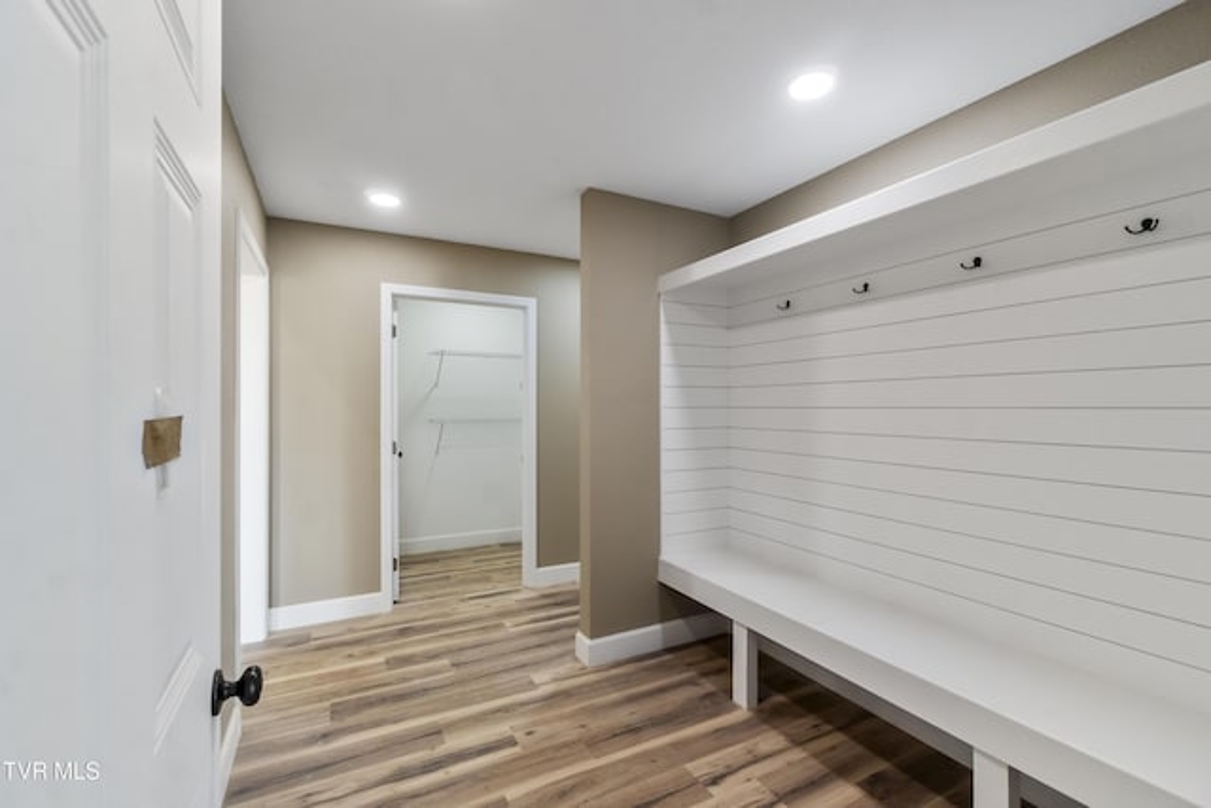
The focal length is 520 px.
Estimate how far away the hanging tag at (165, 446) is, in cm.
54.9
